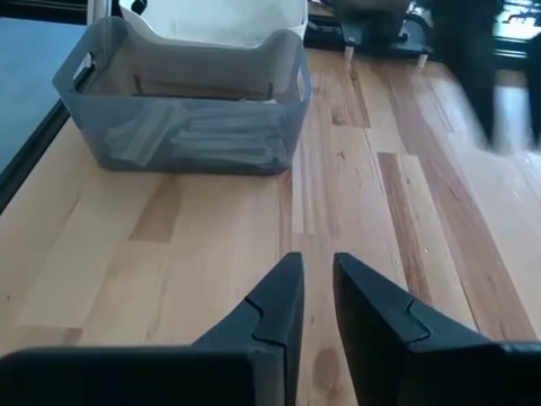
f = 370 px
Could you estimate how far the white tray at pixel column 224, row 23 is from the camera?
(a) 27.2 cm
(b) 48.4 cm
(b)
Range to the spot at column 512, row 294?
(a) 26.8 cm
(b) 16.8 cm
(a)
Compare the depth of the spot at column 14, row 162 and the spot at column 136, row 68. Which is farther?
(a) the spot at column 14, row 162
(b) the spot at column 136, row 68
(b)
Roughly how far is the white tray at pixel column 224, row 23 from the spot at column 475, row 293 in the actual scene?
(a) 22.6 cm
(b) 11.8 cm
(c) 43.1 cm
(c)
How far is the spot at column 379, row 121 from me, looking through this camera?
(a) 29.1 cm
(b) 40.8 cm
(b)
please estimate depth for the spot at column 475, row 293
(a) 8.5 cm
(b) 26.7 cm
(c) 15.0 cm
(b)
